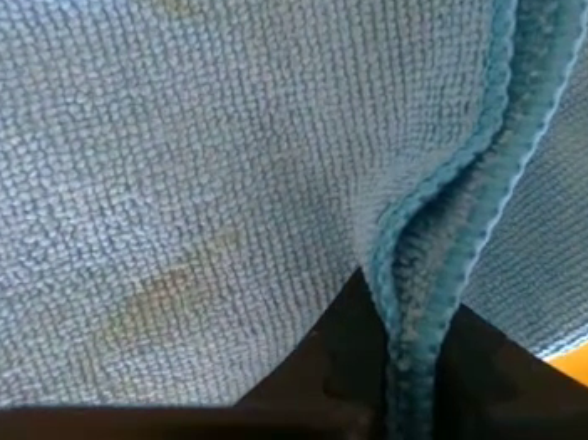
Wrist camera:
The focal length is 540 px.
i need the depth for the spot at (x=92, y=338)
0.123 metres
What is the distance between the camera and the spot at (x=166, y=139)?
0.115 metres
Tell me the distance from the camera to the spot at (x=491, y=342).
0.073 metres
